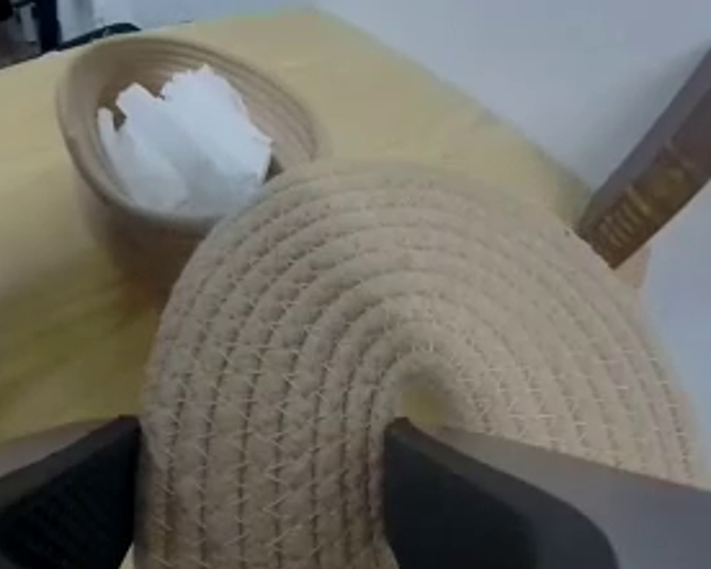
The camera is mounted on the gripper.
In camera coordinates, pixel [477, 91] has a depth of 47.5 cm.
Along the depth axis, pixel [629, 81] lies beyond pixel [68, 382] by 17.9 cm.
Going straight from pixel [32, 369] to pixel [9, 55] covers 226.9 cm.
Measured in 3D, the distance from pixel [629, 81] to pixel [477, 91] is 18.5 cm.
